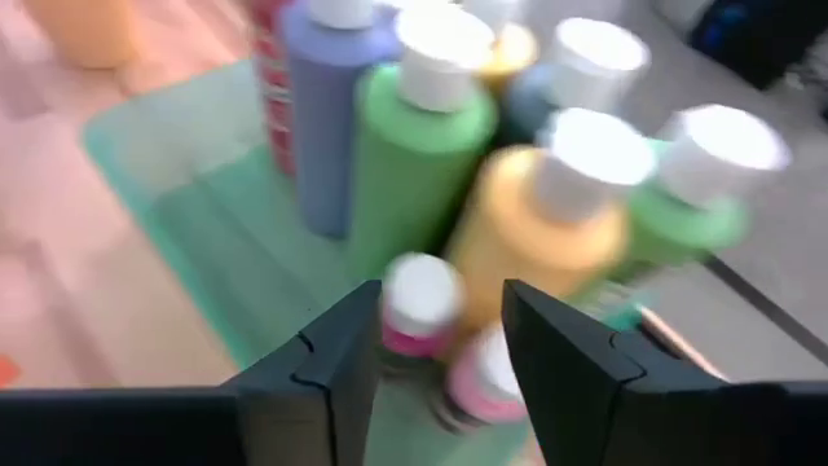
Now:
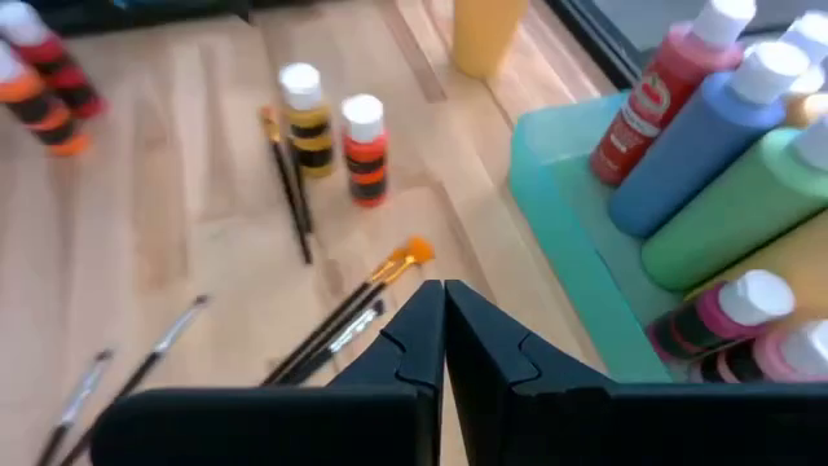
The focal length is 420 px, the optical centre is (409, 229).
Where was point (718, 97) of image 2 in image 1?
[303, 33]
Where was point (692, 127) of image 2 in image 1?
[296, 82]
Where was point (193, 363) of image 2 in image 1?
out of view
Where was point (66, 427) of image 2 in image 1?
out of view
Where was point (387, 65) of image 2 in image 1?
out of view
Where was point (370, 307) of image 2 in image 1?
out of view
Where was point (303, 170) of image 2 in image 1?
out of view
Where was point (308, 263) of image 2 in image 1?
out of view
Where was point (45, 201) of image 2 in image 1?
out of view
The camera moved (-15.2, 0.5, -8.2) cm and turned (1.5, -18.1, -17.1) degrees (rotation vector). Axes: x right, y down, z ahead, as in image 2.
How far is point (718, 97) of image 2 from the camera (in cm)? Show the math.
In image 1: (303, 33)
Lens distortion: small
With the camera's turn undone = (303, 33) rotated by (-1.5, 18.1, 17.1) degrees = (496, 45)
Shift in x = 496 - 718 = -222 px
Pixels from centre = 496 - 409 = 87 px
Depth = (focal length * move right - pixels from centre * move ahead) / shift = (420 * (-15.2) - 87 * (-8.2)) / (-222) = (-6384 - (-713.4)) / (-222) = -5670.6 / (-222) = 25.5 cm
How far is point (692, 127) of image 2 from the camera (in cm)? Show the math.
In image 1: (296, 82)
Lens distortion: small
With the camera's turn undone = (296, 82) rotated by (-1.5, 18.1, 17.1) degrees = (475, 90)
Shift in x = 475 - 692 = -217 px
Pixels from centre = 475 - 409 = 66 px
Depth = (focal length * move right - pixels from centre * move ahead) / shift = (420 * (-15.2) - 66 * (-8.2)) / (-217) = (-6384 - (-541.2)) / (-217) = -5842.8 / (-217) = 26.9 cm
